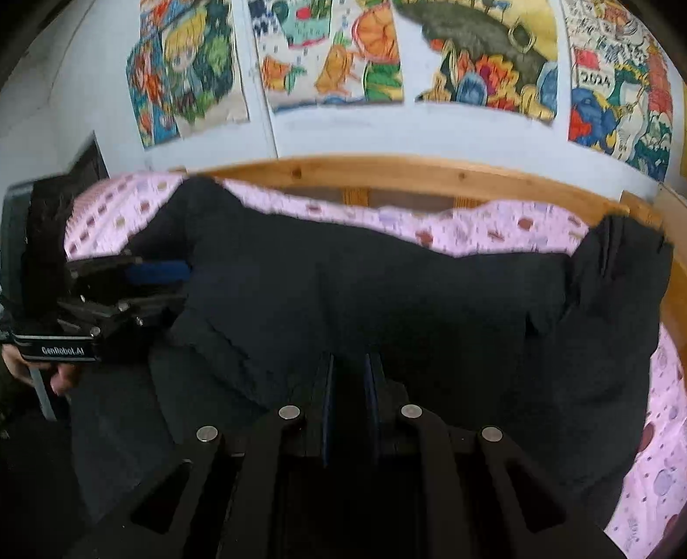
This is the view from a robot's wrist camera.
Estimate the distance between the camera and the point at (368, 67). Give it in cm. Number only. 33.0
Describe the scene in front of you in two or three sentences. A large piece of black fabric is spread in front of a pink patterned sheet with a wooden rail behind it, and colourful pictures hang on the pale wall above. Your dark gripper jaws are at the bottom, and another dark gripper held by a hand is at the left, by the edge of the fabric.
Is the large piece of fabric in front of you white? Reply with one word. No
